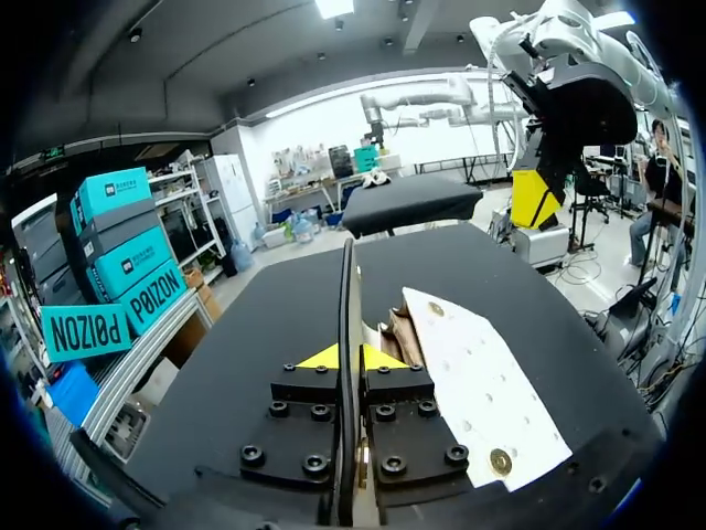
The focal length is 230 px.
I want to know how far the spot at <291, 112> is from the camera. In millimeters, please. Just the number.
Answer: 4245
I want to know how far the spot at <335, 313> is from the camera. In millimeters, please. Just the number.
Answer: 415
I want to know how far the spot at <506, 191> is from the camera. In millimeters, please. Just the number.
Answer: 3692
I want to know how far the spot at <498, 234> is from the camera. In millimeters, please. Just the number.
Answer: 1840
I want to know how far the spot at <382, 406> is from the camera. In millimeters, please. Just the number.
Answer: 66
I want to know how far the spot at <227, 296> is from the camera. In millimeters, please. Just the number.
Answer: 2692
